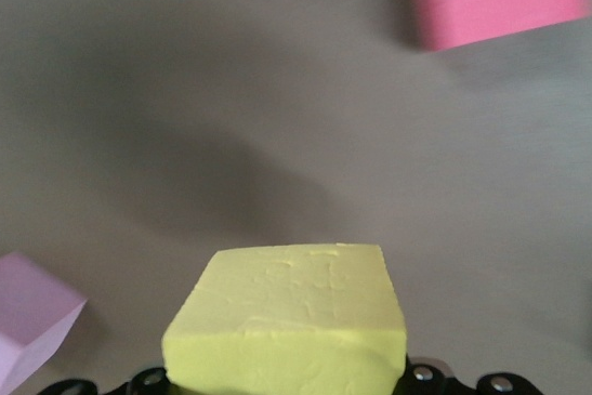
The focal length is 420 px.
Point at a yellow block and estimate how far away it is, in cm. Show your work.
Location: (284, 343)
Edge pixels: (163, 340), (406, 340)
Span in the image = 406 - 163 = 243 px
Physical span ≈ 6.2 cm
Distance from the camera = focal length * physical span / span in the image = 420 * 6.2 / 243 = 10.7 cm
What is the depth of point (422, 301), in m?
0.28
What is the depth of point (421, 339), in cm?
28.9
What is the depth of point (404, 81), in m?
0.25
